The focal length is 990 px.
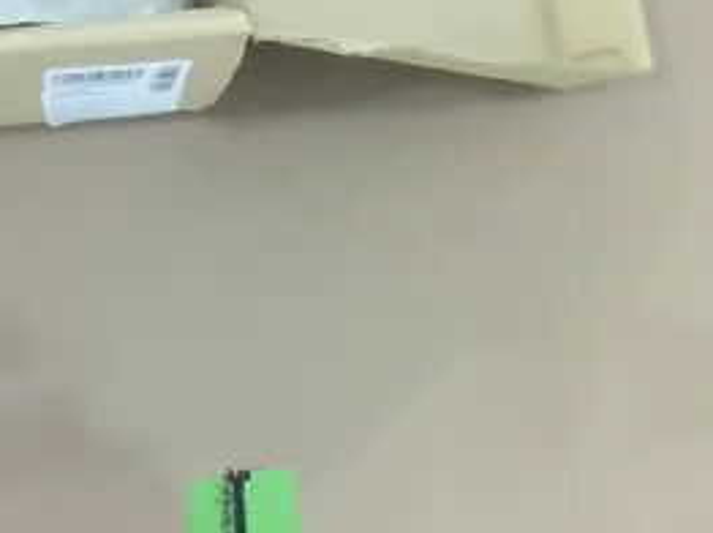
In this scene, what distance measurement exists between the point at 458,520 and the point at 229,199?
0.582ft

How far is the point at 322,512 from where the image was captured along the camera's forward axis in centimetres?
42.2

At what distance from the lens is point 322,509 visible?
0.42m

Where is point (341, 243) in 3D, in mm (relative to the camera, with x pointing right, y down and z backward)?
(-6, -10, -431)

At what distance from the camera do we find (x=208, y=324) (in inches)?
16.19

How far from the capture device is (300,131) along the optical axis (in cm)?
42.8

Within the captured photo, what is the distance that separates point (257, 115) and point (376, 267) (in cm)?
8.4

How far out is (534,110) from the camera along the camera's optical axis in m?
0.47

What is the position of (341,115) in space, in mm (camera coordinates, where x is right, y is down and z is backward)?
(-6, -66, -434)

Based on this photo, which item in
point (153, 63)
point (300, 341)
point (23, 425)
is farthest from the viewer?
point (300, 341)

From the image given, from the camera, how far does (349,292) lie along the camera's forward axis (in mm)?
431

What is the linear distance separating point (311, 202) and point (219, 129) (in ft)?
0.17

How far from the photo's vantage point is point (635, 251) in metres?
0.48

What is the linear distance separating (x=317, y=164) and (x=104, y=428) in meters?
0.14

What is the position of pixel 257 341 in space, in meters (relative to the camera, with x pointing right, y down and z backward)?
(-0.042, 0.032, -0.417)

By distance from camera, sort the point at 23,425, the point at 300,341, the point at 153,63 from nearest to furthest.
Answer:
the point at 153,63 → the point at 23,425 → the point at 300,341

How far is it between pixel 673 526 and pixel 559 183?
18.2 cm

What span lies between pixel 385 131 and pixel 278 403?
0.422 feet

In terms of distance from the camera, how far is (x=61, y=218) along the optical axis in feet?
1.29

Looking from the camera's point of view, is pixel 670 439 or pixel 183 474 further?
pixel 670 439

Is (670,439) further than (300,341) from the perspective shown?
Yes

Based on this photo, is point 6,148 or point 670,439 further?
point 670,439

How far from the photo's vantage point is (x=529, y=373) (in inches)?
17.93
